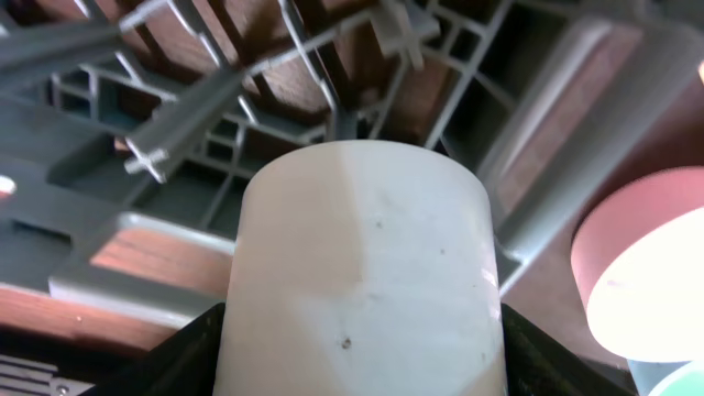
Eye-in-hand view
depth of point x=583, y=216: 21.1 cm
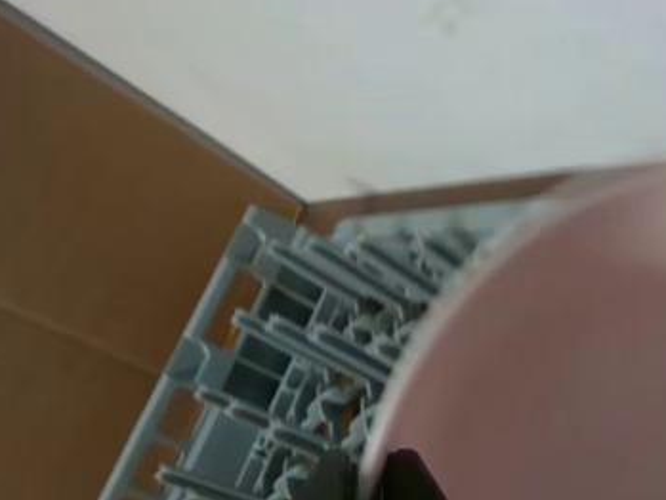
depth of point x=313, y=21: 35.3 cm
